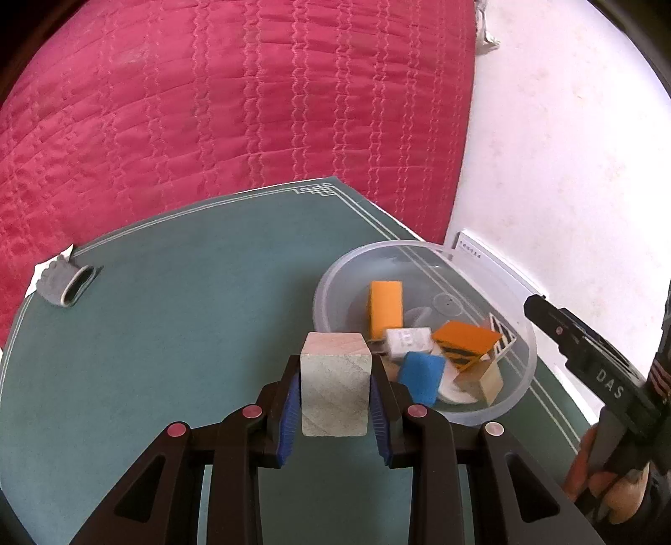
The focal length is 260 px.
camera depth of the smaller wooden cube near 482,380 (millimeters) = 165
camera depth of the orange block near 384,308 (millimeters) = 235
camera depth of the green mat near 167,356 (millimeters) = 208
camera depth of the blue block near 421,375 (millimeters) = 168
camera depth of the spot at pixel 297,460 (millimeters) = 157
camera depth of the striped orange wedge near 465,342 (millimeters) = 183
